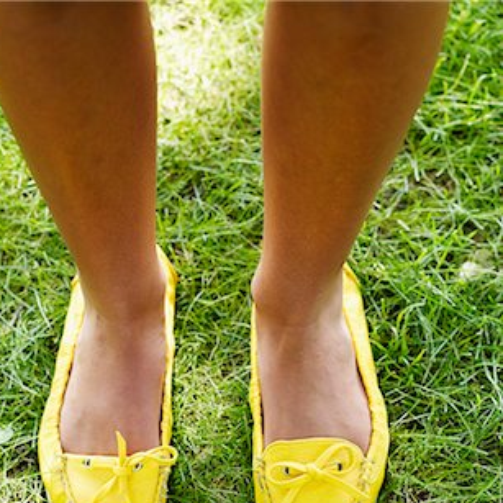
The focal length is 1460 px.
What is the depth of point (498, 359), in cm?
108.1
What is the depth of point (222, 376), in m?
1.095
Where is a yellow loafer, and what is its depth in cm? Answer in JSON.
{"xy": [107, 480], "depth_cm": 99.6}
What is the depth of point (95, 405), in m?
1.008
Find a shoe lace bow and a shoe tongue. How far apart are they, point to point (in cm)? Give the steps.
Shoe lace bow: at (317, 472), depth ≈ 97.8 cm
Shoe tongue: at (308, 449), depth ≈ 99.1 cm
Offset across the image ≈ 1.5 cm
Depth offset = 99.1 − 97.8 = 1.3 cm
Distance = √(offset across the image² + depth offset²) = √(1.5² + 1.3²) = 2.0 cm
